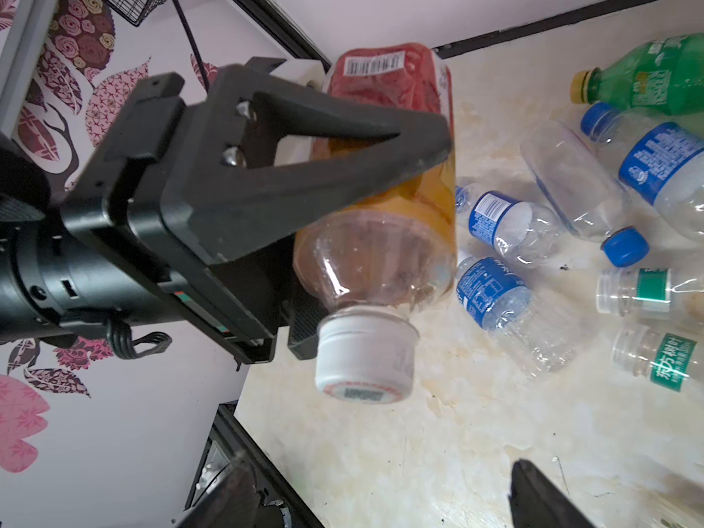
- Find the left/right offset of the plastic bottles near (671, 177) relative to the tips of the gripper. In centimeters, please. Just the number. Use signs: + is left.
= -23.9
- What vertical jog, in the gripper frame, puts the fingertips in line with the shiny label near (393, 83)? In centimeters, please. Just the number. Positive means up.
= +9.4
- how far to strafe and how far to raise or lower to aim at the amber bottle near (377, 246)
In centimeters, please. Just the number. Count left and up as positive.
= (-0.1, +5.0)
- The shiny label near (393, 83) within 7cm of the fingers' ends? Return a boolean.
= False
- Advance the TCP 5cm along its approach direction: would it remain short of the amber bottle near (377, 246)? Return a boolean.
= False
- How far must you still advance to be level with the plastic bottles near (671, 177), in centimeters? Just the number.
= 21.8
